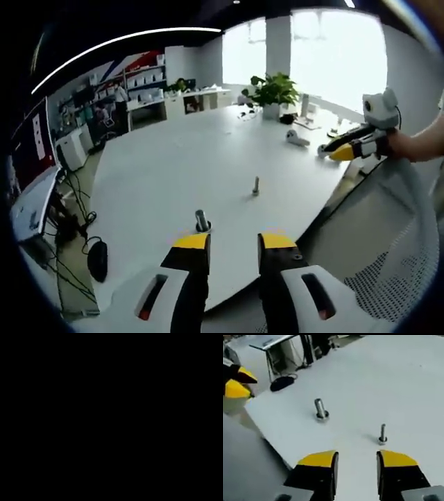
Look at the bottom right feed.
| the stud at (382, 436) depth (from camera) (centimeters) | 32 |
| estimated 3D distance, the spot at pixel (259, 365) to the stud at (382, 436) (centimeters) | 209 |
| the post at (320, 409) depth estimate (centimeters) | 39 |
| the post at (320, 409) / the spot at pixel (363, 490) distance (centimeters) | 22 |
